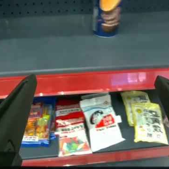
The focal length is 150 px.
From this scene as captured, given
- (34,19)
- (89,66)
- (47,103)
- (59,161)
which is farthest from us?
(47,103)

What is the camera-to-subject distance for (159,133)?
0.631 m

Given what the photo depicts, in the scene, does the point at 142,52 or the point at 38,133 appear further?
the point at 38,133

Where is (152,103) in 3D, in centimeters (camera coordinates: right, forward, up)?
(32.5, 73.3, -9.1)

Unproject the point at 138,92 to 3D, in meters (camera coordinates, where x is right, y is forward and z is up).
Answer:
(0.281, 0.795, -0.041)

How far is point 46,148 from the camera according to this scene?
604 mm

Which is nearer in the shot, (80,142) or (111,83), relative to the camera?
(111,83)

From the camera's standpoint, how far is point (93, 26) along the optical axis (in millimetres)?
402

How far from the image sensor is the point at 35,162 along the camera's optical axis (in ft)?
1.914

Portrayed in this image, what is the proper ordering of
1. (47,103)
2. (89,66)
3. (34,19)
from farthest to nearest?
1. (47,103)
2. (34,19)
3. (89,66)

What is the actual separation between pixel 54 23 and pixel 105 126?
1.423 ft

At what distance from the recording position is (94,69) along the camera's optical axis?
0.298 meters

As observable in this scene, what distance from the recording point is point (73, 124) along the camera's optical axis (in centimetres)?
63.2

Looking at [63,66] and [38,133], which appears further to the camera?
[38,133]

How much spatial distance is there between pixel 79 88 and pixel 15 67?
0.133 m

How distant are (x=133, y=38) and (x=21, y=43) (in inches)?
10.87

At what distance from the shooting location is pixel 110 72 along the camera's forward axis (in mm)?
295

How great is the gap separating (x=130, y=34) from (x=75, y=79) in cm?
21.3

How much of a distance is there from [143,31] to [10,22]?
1.302 ft

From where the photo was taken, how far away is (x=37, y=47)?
0.365 meters

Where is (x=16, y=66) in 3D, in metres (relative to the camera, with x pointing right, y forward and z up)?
(-0.135, 0.307, 0.035)

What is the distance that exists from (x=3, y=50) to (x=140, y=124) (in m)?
0.573

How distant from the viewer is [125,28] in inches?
16.82
